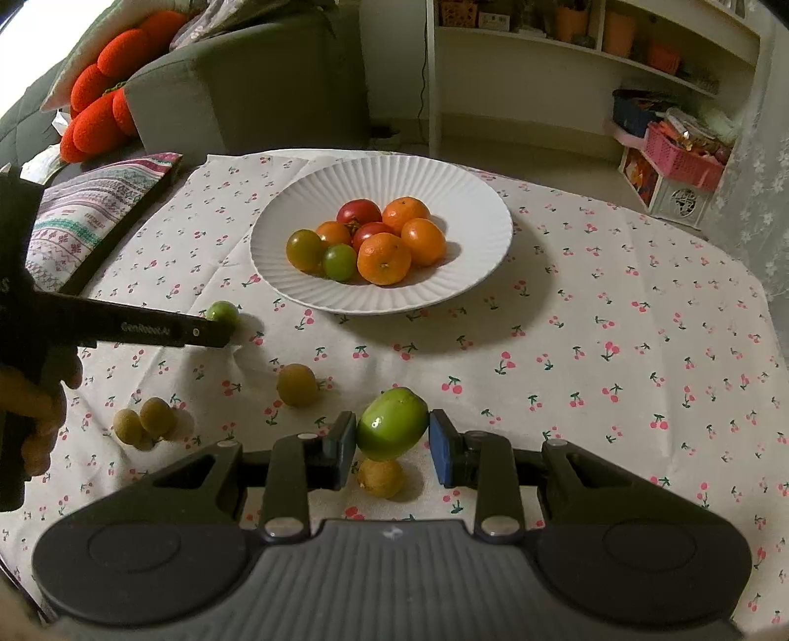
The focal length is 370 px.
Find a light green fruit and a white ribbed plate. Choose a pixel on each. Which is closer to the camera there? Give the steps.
Light green fruit: pixel (393, 423), depth ≈ 13.1 cm
White ribbed plate: pixel (475, 221), depth ≈ 28.9 cm
Comparison: 13.1 < 28.9
Closer to the camera: light green fruit
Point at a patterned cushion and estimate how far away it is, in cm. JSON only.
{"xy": [89, 212], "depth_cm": 34.2}
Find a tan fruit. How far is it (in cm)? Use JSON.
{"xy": [382, 479], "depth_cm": 18.5}
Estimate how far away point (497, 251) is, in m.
0.249
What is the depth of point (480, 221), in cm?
28.6
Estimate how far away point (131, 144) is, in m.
0.505
